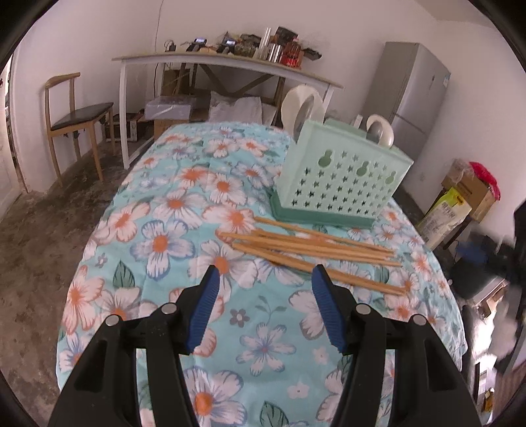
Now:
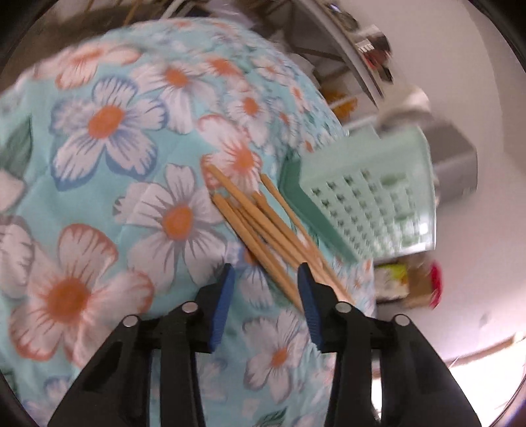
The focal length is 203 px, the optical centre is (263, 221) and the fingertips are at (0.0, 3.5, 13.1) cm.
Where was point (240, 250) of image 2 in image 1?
[263, 261]
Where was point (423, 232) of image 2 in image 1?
[387, 163]
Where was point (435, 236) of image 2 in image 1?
[402, 157]
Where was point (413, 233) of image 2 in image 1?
[382, 170]
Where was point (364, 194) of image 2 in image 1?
[320, 180]
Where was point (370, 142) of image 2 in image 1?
[294, 149]
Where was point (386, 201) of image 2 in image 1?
[338, 171]
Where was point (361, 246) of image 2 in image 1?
[361, 208]
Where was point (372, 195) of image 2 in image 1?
[326, 176]
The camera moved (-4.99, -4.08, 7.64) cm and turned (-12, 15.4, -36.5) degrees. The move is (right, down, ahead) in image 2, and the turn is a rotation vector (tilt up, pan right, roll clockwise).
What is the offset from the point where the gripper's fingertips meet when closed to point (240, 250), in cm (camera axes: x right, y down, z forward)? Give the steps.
Same point in image 1: (263, 261)
Lens distortion: small
Without the rotation = (263, 261) rotated by (12, -15.4, 36.5) degrees = (199, 196)
Parallax in y = 196 - 250 = -54 px
Pixels from centre = 196 - 221 = -25 px
Depth = (focal length * move down - pixels from centre * move ahead) / parallax = (203 * (-4.08) - (-25) * 7.64) / (-54) = (-828.24 - (-191)) / (-54) = -637.24 / (-54) = 11.8 cm
Right of the camera = (x - centre x) * depth / focal length = (240 - 263) * 11.8 / 203 = -1.3 cm
Down from the camera = (y - centre y) * depth / focal length = (250 - 221) * 11.8 / 203 = 1.7 cm
From the fingertips = (right, down, depth) - fingertips = (-1.3, 1.7, 11.8) - (0.0, 3.5, 13.1) = (-1.3, -1.8, -1.3) cm
Would closing now pinch that exact spot? no
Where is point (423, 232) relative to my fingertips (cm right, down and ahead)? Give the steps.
Same point in image 1: (387, 163)
Lens distortion: too large to triangulate
Estimated depth: about 18.4 cm
Right of the camera: about 18.9 cm
Down from the camera: about 1.3 cm
From the fingertips = (right, down, depth) - fingertips = (18.9, 1.3, 18.4) - (0.0, 3.5, 13.1) = (18.9, -2.2, 5.3) cm
Would closing now pinch that exact spot? no
